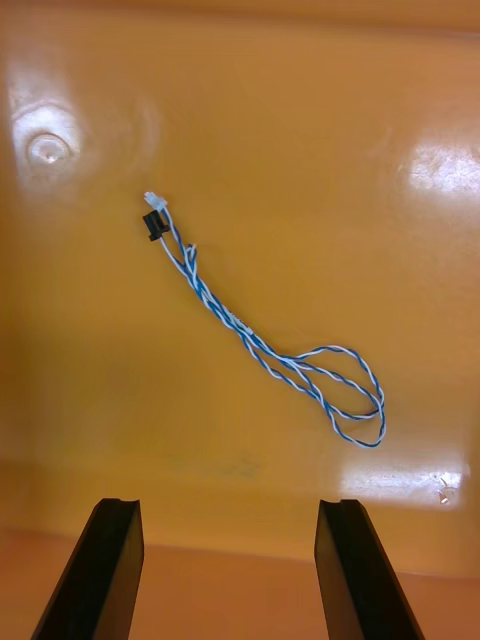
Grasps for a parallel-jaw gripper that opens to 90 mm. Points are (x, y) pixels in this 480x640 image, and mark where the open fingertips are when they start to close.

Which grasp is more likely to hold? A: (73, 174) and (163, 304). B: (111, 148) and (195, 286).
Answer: B

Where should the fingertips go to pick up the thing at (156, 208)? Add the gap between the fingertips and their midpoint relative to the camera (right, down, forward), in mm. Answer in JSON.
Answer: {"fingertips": [[126, 227], [192, 221]], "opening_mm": 29, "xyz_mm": [-31, -41, 170]}

